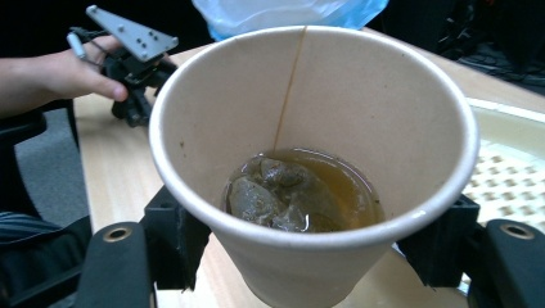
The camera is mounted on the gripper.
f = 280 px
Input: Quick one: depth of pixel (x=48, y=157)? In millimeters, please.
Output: Its depth is about 1416 millimeters.
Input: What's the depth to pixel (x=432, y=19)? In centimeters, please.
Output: Estimated at 150.2 centimeters.
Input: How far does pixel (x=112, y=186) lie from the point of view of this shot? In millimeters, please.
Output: Somewhere near 325 millimeters.
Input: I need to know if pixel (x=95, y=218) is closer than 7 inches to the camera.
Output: No
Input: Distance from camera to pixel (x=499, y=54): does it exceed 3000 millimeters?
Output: No
